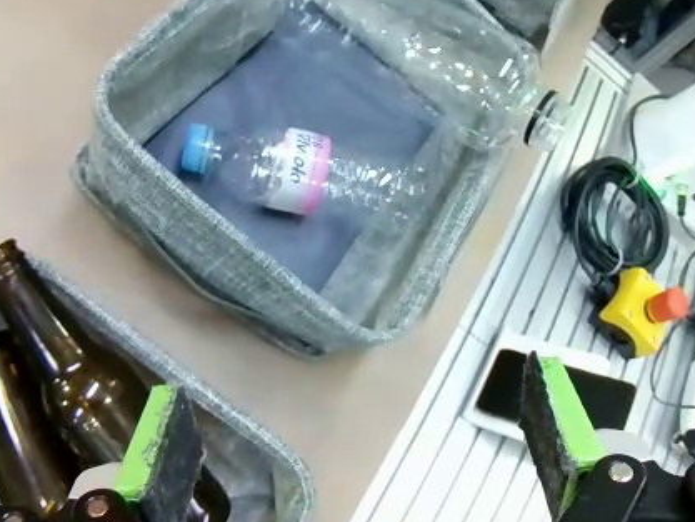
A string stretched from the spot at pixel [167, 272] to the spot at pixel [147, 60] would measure 14.2 cm.
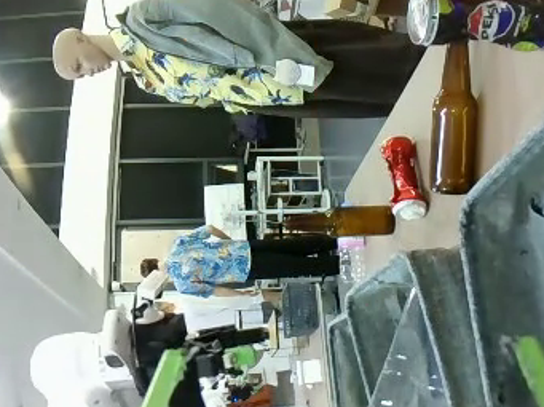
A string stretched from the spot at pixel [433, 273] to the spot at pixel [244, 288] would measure 431.9 cm.
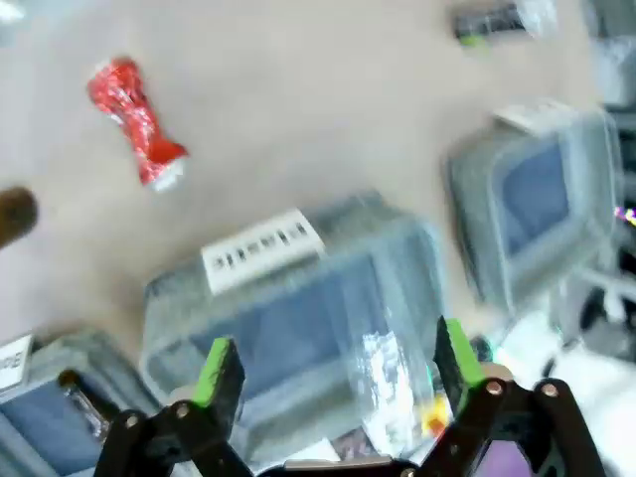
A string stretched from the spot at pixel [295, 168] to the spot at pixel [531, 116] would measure 31.5 cm.
